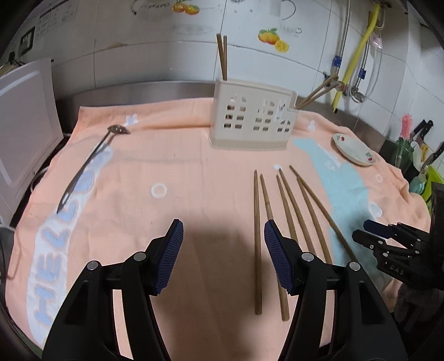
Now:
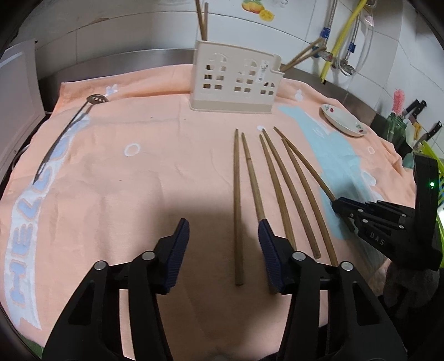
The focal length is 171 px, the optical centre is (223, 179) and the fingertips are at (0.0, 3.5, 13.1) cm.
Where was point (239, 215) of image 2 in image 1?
[259, 257]
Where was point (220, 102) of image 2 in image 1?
[239, 140]
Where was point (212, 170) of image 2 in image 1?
[235, 216]
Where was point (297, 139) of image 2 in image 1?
[309, 177]
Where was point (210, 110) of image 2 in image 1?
[230, 148]
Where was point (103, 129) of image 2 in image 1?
[129, 166]
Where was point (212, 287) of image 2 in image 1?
[236, 317]
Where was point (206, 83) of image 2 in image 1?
[227, 123]
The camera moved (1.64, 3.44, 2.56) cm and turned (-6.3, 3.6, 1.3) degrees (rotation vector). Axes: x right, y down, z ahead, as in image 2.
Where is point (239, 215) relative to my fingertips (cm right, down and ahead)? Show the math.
Match in image 1: (259, 257)
Lens distortion: too large to triangulate
Depth ≈ 17.4 cm
Right of the camera ≈ 1.7 cm
Down from the camera ≈ 3.8 cm
Offset = (right, down, depth) − fingertips = (1.7, 3.8, 17.4) − (0.0, 3.5, 13.1) = (1.7, 0.3, 4.3) cm
Would closing now pinch that exact spot? no
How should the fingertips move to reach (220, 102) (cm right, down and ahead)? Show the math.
Match in image 1: (239, 140)
Lens distortion: too large to triangulate
Depth ≈ 31.8 cm
Right of the camera ≈ -0.7 cm
Down from the camera ≈ -15.4 cm
Offset = (right, down, depth) − fingertips = (-0.7, -15.4, 31.8) − (0.0, 3.5, 13.1) = (-0.7, -18.9, 18.7) cm
Would closing now pinch that exact spot? no
